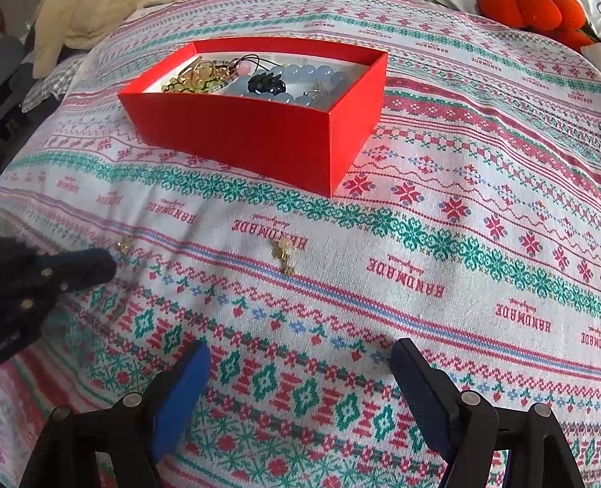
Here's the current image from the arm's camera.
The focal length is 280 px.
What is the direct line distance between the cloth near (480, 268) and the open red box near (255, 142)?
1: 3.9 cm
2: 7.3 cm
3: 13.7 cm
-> 3: 13.7 cm
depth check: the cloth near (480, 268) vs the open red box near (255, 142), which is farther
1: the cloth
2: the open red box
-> 2: the open red box
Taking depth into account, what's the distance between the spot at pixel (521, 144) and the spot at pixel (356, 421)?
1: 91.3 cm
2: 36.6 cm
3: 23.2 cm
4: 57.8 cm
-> 3: 23.2 cm
